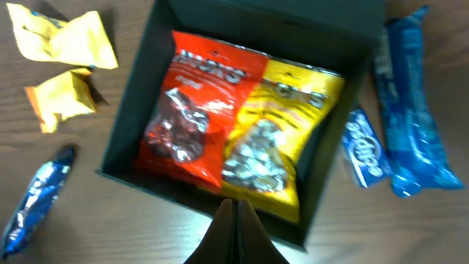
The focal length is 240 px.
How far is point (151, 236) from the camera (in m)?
0.290
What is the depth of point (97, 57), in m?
0.286
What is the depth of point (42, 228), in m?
0.304
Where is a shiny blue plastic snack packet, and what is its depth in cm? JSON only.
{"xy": [415, 151], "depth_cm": 22.9}
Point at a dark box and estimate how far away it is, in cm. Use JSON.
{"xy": [319, 33], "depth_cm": 20.4}
